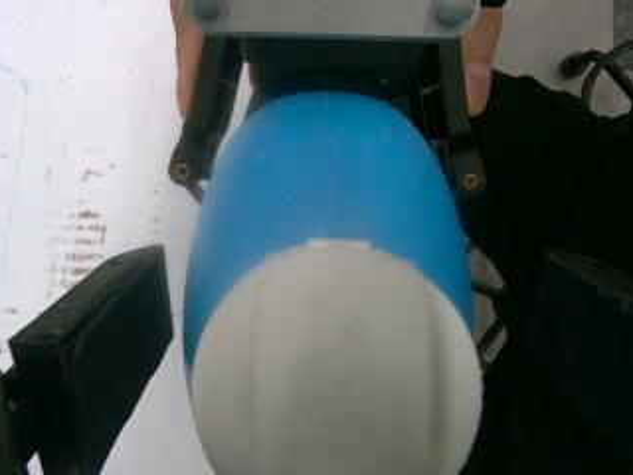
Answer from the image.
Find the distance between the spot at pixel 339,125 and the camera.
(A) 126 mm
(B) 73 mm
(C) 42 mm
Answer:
(B) 73 mm
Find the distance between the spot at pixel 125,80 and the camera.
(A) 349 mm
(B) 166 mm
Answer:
(A) 349 mm
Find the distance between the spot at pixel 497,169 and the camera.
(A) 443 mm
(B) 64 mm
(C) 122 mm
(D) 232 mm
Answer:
(A) 443 mm
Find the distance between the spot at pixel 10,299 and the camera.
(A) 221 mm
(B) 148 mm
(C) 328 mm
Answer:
(C) 328 mm
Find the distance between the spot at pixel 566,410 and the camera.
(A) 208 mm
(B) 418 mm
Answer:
(B) 418 mm
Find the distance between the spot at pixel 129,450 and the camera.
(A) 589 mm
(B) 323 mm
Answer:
(B) 323 mm
